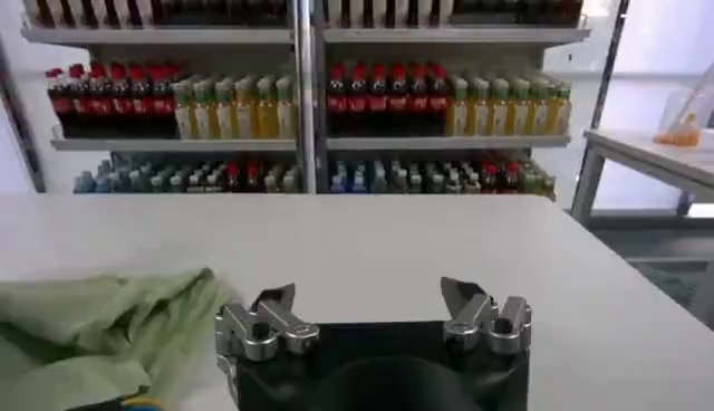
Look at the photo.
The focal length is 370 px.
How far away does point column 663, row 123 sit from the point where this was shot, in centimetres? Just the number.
106.4

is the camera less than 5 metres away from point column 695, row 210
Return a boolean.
true

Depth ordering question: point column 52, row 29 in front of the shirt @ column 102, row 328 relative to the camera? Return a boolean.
false

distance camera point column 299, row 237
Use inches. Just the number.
20.5

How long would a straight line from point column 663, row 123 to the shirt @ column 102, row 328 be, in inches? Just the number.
54.4

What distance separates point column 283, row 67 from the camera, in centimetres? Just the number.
153.6

